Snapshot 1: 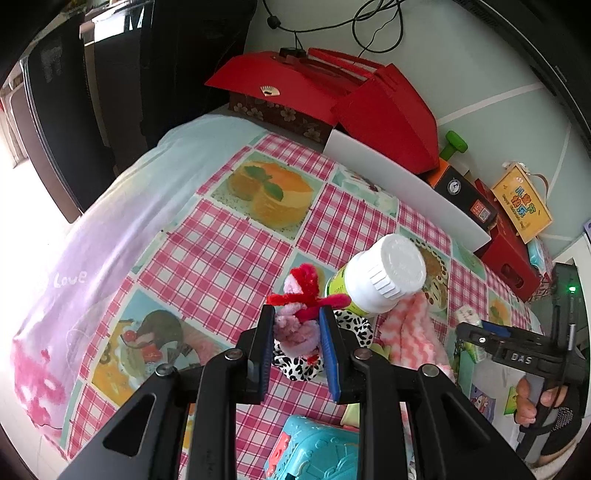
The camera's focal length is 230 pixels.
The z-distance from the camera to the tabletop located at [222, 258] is 22.4 centimeters.
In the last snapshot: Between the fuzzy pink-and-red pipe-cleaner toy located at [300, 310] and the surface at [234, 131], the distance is 32.7 centimeters.
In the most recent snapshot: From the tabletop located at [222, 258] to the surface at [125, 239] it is 11.5 centimeters.
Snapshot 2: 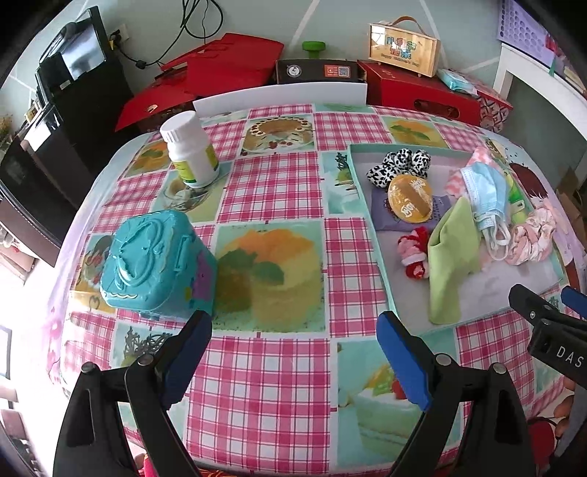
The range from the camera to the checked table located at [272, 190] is 26.8 centimeters.
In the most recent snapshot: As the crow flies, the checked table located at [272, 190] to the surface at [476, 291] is 26.2 centimeters.
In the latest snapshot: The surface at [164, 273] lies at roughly 12.8 centimeters from the camera.
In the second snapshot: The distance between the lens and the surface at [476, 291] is 17.3 centimeters.
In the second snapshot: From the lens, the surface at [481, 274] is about 18.0 centimeters away.
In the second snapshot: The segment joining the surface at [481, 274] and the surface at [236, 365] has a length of 26.4 centimeters.
